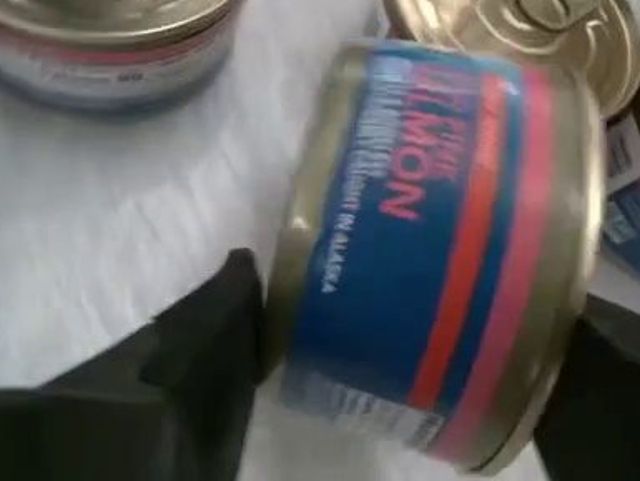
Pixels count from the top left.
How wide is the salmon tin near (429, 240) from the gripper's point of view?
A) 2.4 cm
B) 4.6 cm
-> B
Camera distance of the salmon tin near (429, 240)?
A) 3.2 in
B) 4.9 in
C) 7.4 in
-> A
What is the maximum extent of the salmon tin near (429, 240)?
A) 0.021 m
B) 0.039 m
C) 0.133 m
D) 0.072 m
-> D
